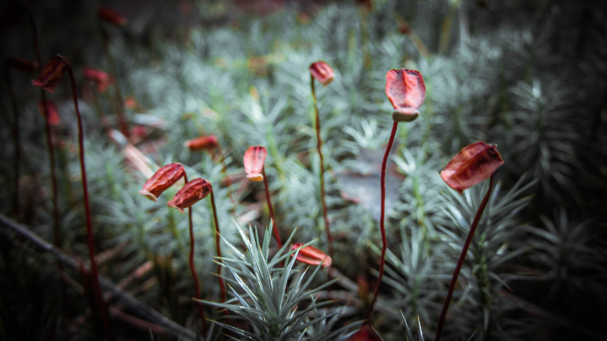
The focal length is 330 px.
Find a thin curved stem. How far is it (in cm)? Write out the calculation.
Pixel: (88, 210)
Edges: (68, 64), (107, 336)
Span in pixels = √((107 - 68)² + (336 - 64)²) = 275 px
True span ≈ 2.8 cm
Distance from the camera = focal length × true span / span in pixels = 330 × 2.8 / 275 = 3.4 cm
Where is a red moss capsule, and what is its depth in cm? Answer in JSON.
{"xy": [472, 165], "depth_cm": 2.3}
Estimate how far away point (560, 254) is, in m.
0.04
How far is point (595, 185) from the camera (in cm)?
4.5
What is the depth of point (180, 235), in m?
0.04
